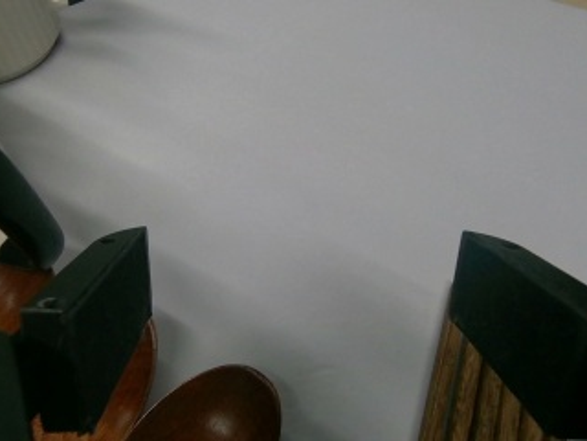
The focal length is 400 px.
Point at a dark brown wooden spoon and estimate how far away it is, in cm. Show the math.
Position in the image: (222, 407)
Edges: (158, 403), (277, 403)
Size in pixels = 277 - 158 = 119 px
Real size ~ 3.7 cm
Distance = focal length * real size / size in pixels = 400 * 3.7 / 119 = 12.4 cm
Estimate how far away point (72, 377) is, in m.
0.064
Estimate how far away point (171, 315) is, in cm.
15.3
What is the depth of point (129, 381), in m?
0.129
